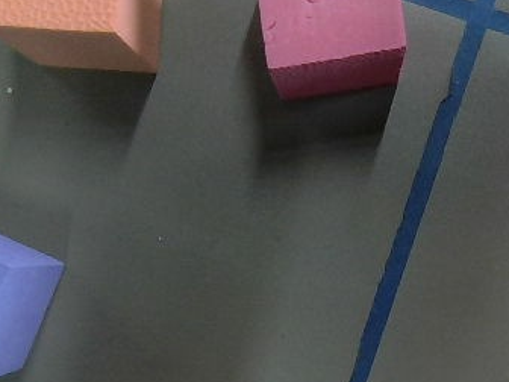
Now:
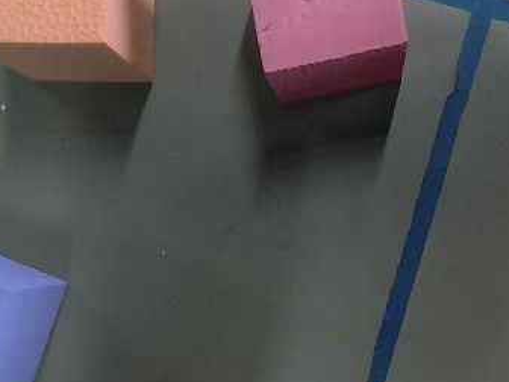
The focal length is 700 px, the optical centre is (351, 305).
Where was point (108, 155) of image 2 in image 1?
[110, 141]
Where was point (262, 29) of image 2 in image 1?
[268, 27]
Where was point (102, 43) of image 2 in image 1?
[112, 32]
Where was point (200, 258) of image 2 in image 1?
[196, 245]
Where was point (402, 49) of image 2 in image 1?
[400, 53]
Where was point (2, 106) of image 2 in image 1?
[8, 89]
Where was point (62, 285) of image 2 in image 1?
[60, 266]
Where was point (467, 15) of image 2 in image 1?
[463, 24]
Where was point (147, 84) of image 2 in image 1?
[152, 74]
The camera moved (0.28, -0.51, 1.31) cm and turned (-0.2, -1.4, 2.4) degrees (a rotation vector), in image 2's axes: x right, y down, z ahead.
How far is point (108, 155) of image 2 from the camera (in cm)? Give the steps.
Match in image 1: (110, 141)
Lens distortion: small
Corrected for the turn = (110, 141) rotated by (0.2, 1.4, -2.4) degrees = (122, 150)
Parallax in x = 122 - 108 = 14 px
Pixels from centre = 122 - 351 = -229 px
Depth = (focal length * move right - pixels from centre * move ahead) / parallax = (700 * 0.28 - (-229) * 1.31) / 14 = (196 - (-299.99)) / 14 = 495.99 / 14 = 35.4 cm
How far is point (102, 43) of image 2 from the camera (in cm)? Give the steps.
Match in image 1: (112, 32)
Lens distortion: small
Corrected for the turn = (112, 32) rotated by (0.2, 1.4, -2.4) degrees = (119, 41)
Parallax in x = 119 - 102 = 17 px
Pixels from centre = 119 - 351 = -232 px
Depth = (focal length * move right - pixels from centre * move ahead) / parallax = (700 * 0.28 - (-232) * 1.31) / 17 = (196 - (-303.92)) / 17 = 499.92 / 17 = 29.4 cm
